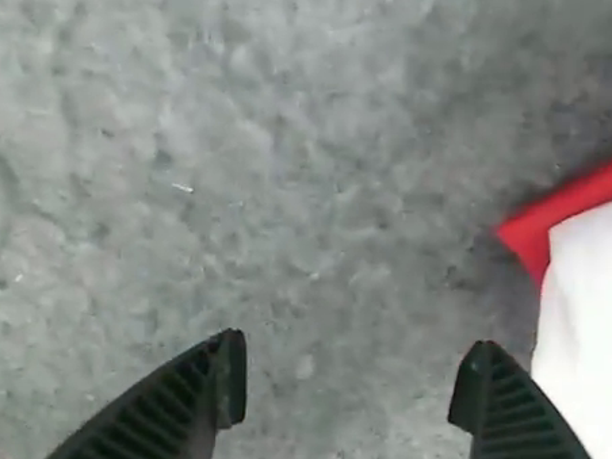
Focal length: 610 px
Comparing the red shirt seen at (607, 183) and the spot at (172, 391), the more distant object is the red shirt seen at (607, 183).
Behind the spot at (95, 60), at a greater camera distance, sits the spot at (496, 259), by 2.7 cm.
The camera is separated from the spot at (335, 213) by 20.0 cm.
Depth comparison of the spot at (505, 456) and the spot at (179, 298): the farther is the spot at (179, 298).
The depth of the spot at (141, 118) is 18.7 cm.
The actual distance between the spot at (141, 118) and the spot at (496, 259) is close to 12.3 cm.
